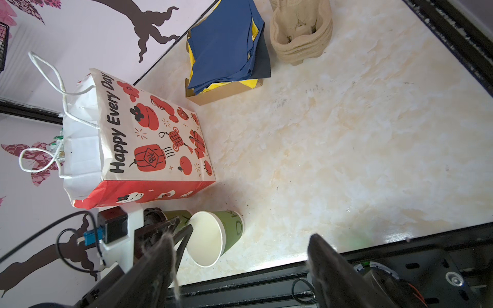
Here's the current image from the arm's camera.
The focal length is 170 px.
Which side of the cup do I put my fingers on to slide it closer to the gripper, right or left, in the camera view?
=> left
Sweeping your eyes across from the right edge, would the bag at (x=132, y=159) be seen before or after the midpoint?
=> after
